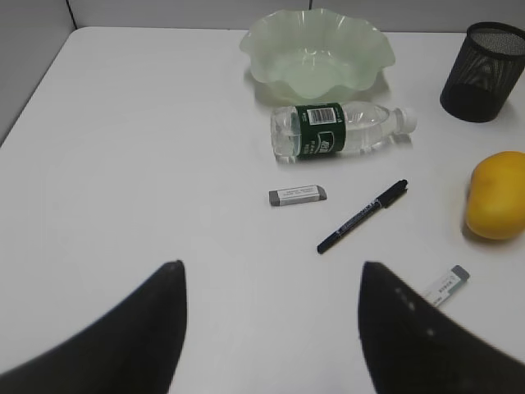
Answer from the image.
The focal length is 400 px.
Prompt: Cropping slivers off the image's lower edge, which object is lost sooner, the bottle located at <305, 130> or the eraser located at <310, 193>?
Response: The eraser.

Prompt: If the picture were reflected across its vertical centre line, is the mango then to the left or right of the eraser?
Response: Left.

Prompt: If sunlight bounced off a mirror at the bottle located at <305, 130> and landed on the mango, which way in the frame would the reflected light travel, right or left?
Response: Right.

Prompt: Is the eraser in the direction the gripper goes when it moves left in the camera image?
Response: No.

